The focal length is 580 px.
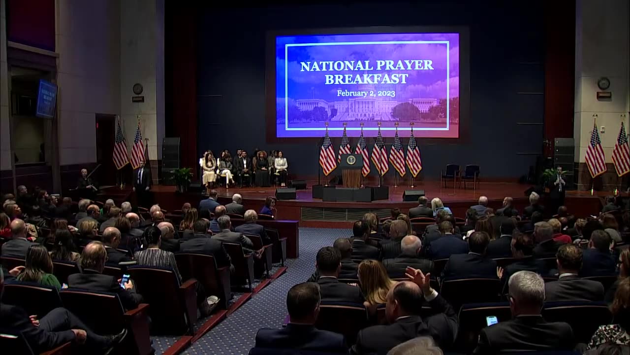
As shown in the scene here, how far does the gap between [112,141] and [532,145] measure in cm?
1192

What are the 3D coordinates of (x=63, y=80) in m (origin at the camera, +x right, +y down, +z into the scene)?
(-5.90, -2.28, 13.68)

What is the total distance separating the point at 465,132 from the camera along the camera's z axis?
1667cm

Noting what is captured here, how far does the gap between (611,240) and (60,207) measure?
7.21 meters

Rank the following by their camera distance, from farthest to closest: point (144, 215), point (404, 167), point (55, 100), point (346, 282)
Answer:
point (404, 167), point (55, 100), point (144, 215), point (346, 282)

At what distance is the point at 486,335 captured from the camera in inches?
110

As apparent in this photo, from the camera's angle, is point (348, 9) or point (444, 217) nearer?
point (444, 217)

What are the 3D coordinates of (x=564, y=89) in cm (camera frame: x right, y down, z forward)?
(702, -246, 1642)

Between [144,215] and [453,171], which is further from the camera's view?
[453,171]

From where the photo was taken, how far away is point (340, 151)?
49.2 feet

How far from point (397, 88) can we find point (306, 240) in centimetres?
735

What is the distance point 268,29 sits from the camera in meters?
17.3

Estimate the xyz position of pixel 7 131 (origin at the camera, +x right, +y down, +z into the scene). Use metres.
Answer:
(-6.10, -0.90, 11.57)

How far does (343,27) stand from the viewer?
55.6 feet

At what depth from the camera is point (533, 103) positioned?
1673 cm

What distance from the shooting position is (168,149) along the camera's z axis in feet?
53.8

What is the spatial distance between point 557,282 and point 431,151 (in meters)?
13.2

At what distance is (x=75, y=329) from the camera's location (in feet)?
11.5

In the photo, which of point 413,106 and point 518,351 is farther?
point 413,106

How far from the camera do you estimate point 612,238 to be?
6285 mm

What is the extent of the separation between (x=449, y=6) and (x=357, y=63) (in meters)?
3.07

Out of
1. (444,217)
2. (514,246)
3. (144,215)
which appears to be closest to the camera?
(514,246)

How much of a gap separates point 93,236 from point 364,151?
9.57 meters
